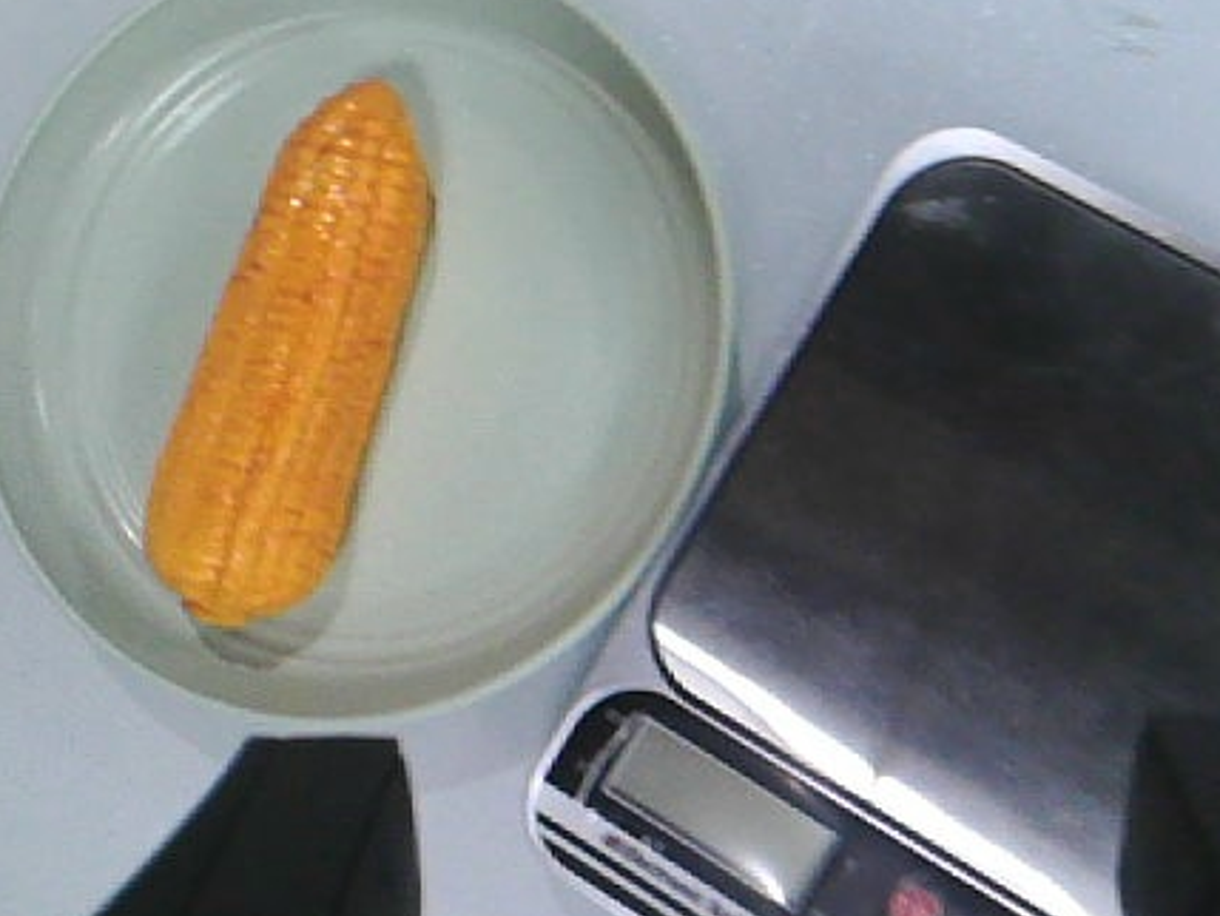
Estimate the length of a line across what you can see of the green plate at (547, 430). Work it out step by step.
Physical size ~ 19.1 cm
Edges: (19, 165), (683, 497)
Size in pixels = sqrt((683 - 19)**2 + (497 - 165)**2) = 742 px
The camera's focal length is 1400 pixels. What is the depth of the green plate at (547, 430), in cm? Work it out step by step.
Depth = focal length * physical size / size in pixels = 1400 * 19.1 / 742 = 36.0 cm
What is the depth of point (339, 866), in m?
0.093
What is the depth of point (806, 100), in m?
0.356
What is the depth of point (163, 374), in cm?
37.1
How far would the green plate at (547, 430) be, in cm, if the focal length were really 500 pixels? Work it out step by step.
Depth = focal length * physical size / size in pixels = 500 * 19.1 / 742 = 12.9 cm
